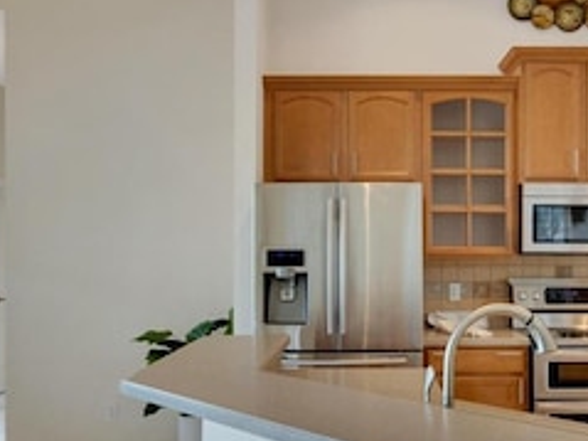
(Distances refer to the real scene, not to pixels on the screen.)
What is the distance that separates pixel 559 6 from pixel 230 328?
2.94m

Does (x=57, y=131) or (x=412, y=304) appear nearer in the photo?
(x=412, y=304)

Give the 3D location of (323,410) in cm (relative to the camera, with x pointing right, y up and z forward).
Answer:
(7, -42, 161)

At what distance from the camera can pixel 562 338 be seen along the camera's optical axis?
4148 millimetres

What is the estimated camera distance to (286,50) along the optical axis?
16.2ft

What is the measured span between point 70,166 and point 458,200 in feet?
8.25

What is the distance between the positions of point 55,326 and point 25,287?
0.32m

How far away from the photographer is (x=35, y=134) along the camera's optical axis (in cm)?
504

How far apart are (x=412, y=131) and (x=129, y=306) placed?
2.14 m

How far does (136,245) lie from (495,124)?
2.42 m

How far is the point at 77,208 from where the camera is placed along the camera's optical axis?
4989mm

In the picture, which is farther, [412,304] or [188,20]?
[188,20]

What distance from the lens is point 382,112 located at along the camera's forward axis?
4.51 m

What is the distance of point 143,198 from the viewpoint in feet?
16.2

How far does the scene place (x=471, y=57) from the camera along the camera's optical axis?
4804 millimetres

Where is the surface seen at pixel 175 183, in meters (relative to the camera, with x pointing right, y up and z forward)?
(-0.74, 0.22, 4.93)

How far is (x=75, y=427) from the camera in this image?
490 cm

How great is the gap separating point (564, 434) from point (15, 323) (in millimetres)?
4260

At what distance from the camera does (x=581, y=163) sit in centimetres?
426

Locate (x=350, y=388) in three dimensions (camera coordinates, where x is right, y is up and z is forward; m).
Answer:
(0.16, -0.46, 1.97)
